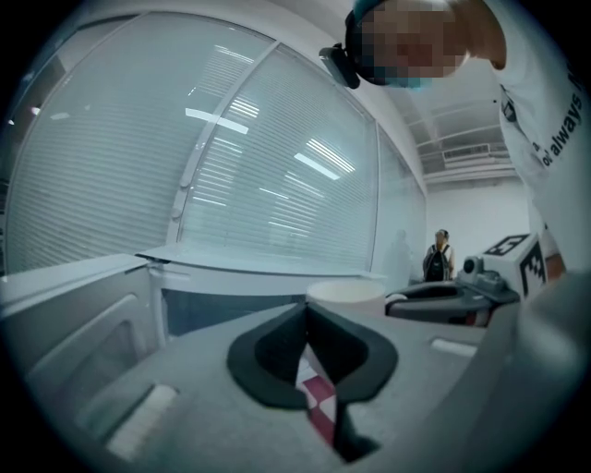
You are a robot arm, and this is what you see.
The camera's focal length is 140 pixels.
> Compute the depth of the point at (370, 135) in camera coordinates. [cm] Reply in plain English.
The z-distance from the camera to the point at (370, 135) is 105.4 centimetres.
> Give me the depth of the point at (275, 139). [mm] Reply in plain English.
The distance between the lens and the point at (275, 139) is 576 millimetres.
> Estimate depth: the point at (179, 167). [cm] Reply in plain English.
From the viewpoint of this photo, the point at (179, 167) is 36.3 centimetres away.
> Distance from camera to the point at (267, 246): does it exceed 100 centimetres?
nope
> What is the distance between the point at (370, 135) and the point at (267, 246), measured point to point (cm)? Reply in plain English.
Taking depth into account, the point at (370, 135) and the point at (267, 246) are 137.3 centimetres apart.
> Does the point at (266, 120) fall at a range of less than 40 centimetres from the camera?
nope
